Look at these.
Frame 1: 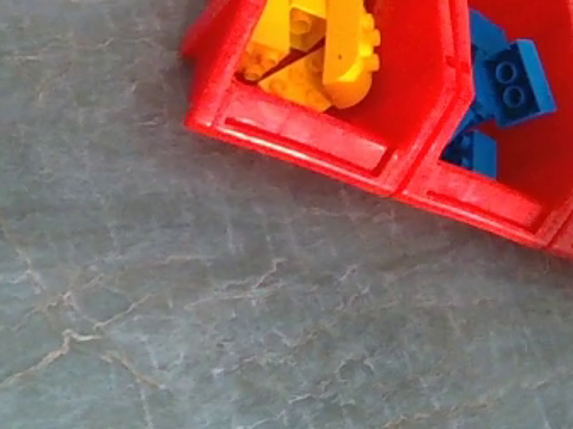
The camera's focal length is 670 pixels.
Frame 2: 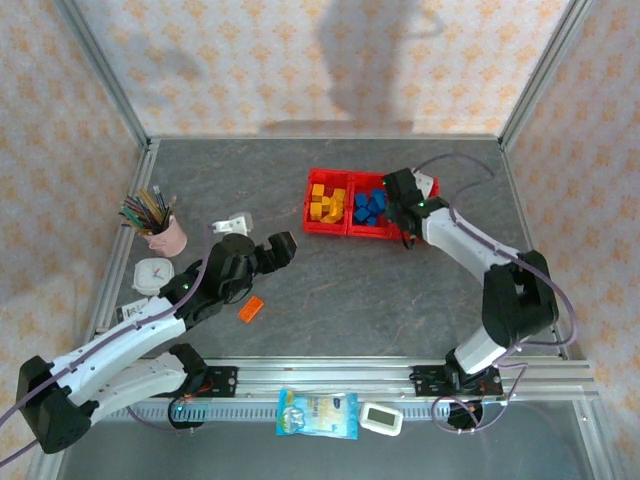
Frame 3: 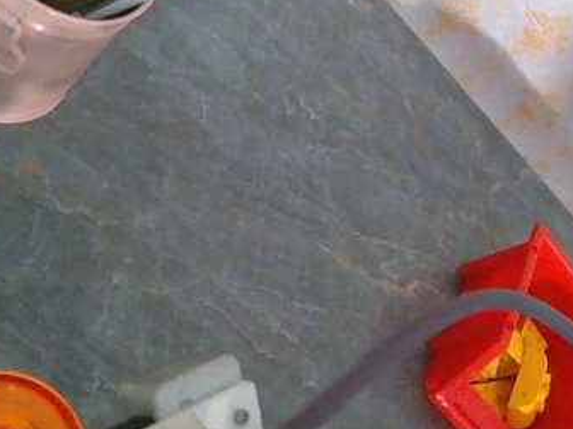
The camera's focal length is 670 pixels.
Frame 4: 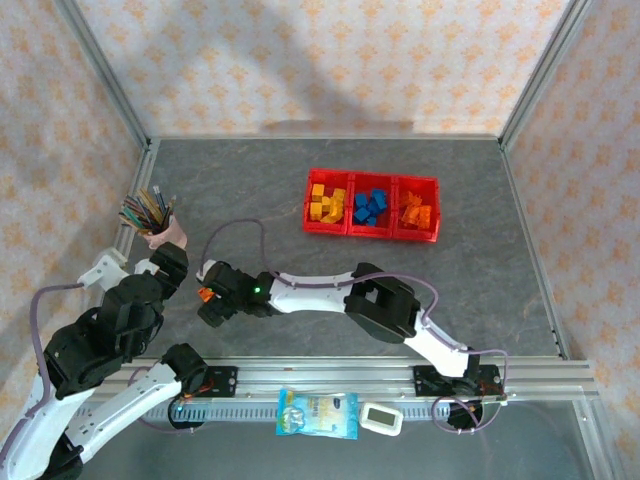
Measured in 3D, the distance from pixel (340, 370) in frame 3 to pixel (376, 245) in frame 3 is 113 mm.
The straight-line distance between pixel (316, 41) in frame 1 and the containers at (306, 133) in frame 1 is 78 mm.
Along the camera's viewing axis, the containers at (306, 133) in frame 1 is 321 mm out.
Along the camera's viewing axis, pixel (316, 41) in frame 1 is 372 mm out.
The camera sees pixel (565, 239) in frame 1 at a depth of 406 mm.
